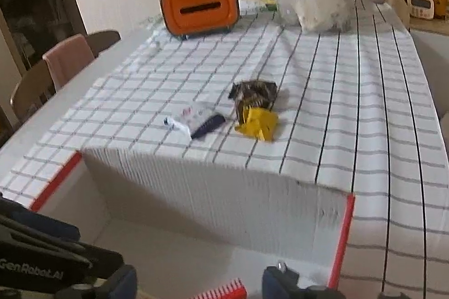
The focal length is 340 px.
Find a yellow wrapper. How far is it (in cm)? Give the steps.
Position in the image: (258, 123)
Edge pixels: (244, 118), (275, 128)
Apparent size = sqrt((275 - 244)^2 + (128 - 118)^2) = 33 px
Real size: about 4.7 cm
Distance = focal length * real size / apparent size = 340 * 4.7 / 33 = 48.4 cm
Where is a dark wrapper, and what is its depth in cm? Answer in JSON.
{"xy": [253, 93], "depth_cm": 50.5}
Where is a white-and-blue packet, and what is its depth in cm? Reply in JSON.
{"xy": [199, 121], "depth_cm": 51.3}
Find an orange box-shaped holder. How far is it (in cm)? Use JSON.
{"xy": [199, 4], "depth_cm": 73.9}
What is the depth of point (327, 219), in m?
0.269
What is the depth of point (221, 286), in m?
0.324
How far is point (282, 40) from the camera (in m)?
0.711
